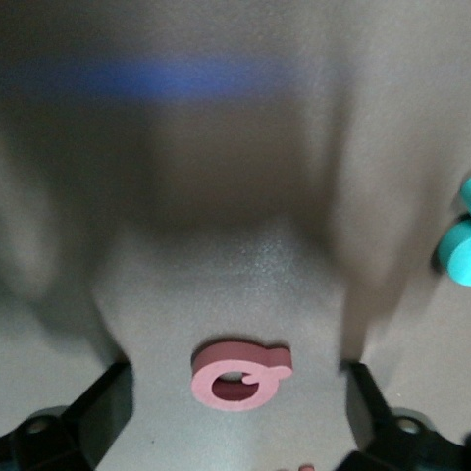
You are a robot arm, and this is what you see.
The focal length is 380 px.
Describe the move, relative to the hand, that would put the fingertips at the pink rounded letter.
right by 0.4in, up by 0.8in and back by 1.1in

